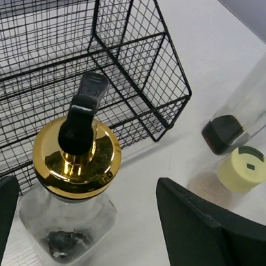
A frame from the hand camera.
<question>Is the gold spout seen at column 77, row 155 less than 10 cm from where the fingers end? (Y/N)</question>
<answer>Y</answer>
